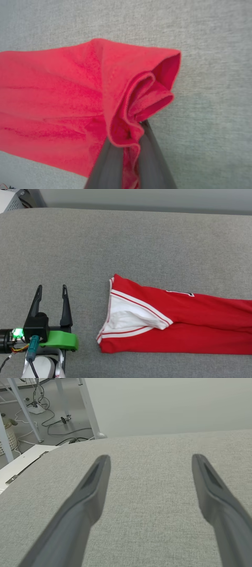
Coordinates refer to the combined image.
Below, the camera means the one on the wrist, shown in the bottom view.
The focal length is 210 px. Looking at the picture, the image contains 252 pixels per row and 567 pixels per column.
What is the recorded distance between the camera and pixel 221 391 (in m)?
0.542

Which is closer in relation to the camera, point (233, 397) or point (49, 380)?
point (233, 397)

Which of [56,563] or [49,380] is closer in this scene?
[56,563]

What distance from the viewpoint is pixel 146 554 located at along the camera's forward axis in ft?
0.740

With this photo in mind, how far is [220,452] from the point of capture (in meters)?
0.329

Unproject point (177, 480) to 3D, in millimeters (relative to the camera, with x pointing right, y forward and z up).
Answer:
(75, 297, -10)

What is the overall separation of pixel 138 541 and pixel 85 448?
0.884ft

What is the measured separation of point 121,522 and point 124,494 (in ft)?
0.155

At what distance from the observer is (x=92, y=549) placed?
0.247 m

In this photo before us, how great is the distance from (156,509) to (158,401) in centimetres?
44.4

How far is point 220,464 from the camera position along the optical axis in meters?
0.301

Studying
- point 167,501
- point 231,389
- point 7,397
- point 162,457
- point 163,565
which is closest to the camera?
point 163,565

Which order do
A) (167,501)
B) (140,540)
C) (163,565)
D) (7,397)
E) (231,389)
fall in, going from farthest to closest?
(7,397), (231,389), (167,501), (140,540), (163,565)

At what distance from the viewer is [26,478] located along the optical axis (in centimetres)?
41.3

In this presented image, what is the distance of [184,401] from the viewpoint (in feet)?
1.942

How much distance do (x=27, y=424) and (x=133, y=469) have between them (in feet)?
5.386

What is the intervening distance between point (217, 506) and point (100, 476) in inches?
1.89

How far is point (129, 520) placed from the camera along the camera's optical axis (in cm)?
26.3

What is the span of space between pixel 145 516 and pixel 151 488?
0.161 ft

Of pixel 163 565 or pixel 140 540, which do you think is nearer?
pixel 163 565

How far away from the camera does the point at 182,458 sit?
0.336 meters

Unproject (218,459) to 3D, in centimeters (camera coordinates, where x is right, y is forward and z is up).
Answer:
(14.6, 31.4, 2.1)

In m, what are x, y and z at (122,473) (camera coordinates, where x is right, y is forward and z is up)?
(-0.005, 0.339, -0.001)
